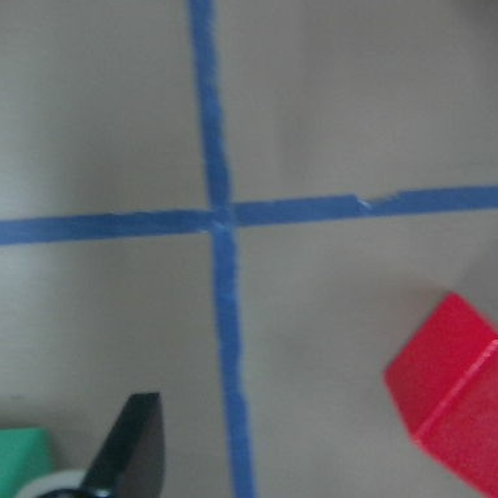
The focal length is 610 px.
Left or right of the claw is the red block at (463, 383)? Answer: right
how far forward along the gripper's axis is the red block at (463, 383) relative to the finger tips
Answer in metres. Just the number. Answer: 0.047
